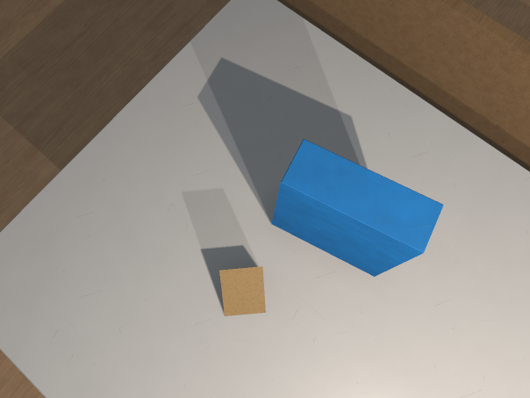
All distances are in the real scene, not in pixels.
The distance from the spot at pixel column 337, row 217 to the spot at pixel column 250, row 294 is 0.213m.
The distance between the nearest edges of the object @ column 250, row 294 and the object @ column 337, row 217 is 0.073m.
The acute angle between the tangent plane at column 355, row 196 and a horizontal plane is 0 deg.
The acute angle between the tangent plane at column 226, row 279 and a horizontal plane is 46 deg.
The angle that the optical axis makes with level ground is 75 deg.
